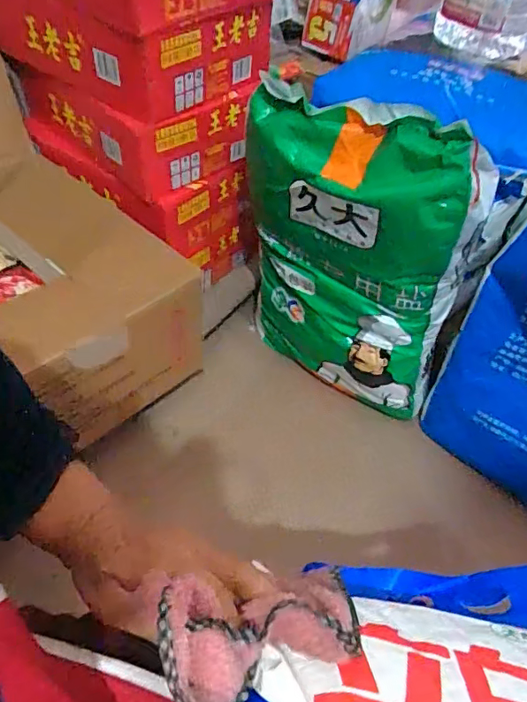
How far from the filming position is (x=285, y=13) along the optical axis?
110.7 centimetres

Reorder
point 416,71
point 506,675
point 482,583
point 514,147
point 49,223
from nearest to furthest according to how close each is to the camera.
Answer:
point 506,675
point 482,583
point 514,147
point 416,71
point 49,223

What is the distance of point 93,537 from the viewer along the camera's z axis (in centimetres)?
36.1

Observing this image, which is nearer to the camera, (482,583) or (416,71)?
(482,583)

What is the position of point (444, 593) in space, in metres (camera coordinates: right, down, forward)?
(0.153, 0.206, 0.446)

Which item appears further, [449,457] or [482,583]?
[449,457]

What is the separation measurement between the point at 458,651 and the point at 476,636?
0.087 ft

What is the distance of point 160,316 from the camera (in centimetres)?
73.2

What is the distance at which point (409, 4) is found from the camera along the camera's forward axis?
1173 mm

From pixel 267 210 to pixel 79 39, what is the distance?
1.182 feet

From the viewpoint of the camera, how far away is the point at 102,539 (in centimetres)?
36.5

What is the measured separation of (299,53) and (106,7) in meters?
0.606

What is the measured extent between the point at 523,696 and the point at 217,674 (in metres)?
0.190

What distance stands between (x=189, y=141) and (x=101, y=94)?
0.149 metres

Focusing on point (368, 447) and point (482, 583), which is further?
point (368, 447)

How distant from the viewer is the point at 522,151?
70.5 cm

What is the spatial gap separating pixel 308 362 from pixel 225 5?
1.890 feet

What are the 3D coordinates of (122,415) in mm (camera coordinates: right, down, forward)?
(-215, 99, 802)

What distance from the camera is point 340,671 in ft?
0.981

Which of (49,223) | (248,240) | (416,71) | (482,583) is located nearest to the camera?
(482,583)

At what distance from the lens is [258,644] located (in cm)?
28.7

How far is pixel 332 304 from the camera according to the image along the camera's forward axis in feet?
2.811

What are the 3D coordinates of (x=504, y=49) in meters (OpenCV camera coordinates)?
(0.413, -0.516, 0.901)
